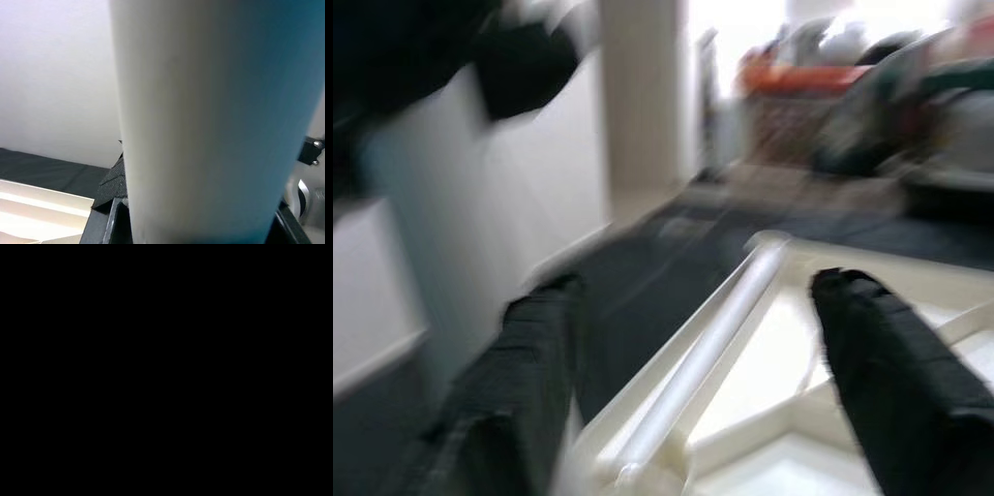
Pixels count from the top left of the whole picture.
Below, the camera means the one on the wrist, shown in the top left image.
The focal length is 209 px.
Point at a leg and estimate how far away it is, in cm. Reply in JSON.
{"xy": [203, 122], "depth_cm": 4.6}
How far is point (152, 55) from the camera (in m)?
0.044
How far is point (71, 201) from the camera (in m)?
0.503
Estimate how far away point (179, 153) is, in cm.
5.0
